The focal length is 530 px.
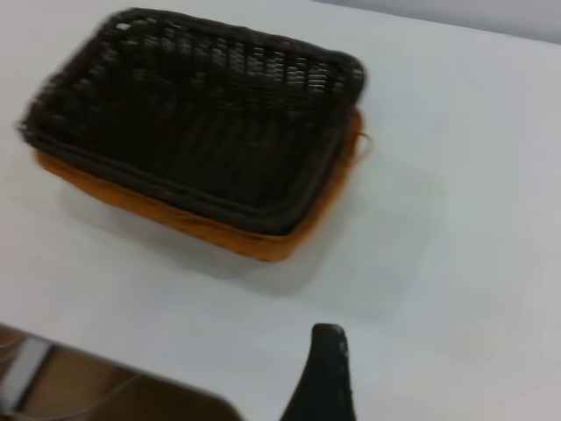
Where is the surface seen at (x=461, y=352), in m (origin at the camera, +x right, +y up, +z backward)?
(0.171, -0.127, -0.497)

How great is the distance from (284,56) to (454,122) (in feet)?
0.772

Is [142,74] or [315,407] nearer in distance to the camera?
[315,407]

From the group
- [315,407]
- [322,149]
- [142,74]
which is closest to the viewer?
[315,407]

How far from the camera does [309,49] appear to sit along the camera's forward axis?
0.527m

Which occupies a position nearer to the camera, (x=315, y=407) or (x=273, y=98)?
(x=315, y=407)

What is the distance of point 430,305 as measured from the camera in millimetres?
523

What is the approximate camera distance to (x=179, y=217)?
499 mm

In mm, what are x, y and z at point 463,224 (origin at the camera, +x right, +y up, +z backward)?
(199, -11, -570)

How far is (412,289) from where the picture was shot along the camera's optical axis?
1.745ft

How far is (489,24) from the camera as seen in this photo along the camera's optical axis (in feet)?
2.488

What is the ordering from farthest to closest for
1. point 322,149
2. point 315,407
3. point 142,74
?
1. point 142,74
2. point 322,149
3. point 315,407

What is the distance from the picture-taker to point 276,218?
43.0cm

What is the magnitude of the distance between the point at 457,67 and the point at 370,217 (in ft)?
0.859

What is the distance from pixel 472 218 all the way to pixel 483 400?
0.622ft

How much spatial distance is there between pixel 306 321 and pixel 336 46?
395 millimetres

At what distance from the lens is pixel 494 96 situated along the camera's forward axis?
2.185 feet

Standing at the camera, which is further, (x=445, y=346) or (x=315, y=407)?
(x=445, y=346)

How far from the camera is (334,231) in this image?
1.875ft

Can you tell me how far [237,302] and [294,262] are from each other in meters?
0.072

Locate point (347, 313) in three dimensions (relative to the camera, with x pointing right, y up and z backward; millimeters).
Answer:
(70, -96, -521)

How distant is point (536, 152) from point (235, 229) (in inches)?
14.72

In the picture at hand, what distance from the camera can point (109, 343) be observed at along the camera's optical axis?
0.514 metres
